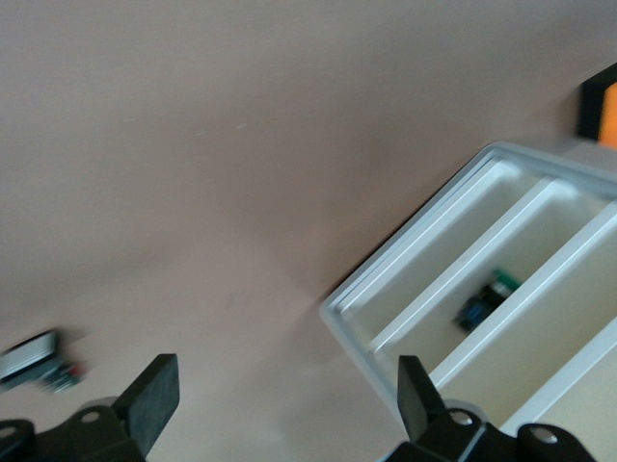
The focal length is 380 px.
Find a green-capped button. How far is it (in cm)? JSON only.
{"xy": [487, 299], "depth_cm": 40.6}
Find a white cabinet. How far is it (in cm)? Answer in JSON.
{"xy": [386, 361], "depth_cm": 36.8}
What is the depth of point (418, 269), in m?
0.45
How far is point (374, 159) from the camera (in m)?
0.39
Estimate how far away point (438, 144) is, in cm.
41.1
